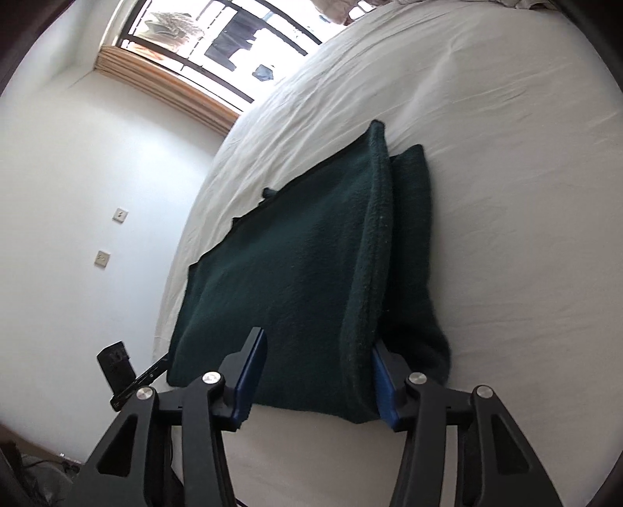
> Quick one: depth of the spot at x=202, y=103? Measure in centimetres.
174.2 centimetres.
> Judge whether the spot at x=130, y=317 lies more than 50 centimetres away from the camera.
Yep.
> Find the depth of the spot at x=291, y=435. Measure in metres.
0.190 metres.
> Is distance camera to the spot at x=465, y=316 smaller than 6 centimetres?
Nope.
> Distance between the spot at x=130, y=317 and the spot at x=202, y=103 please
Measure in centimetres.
200.7 centimetres.
